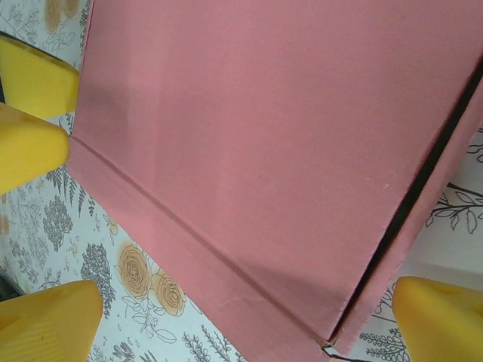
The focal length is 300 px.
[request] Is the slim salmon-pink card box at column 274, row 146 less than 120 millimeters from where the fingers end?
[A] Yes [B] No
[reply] A
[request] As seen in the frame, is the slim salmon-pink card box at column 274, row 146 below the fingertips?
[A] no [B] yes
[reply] A
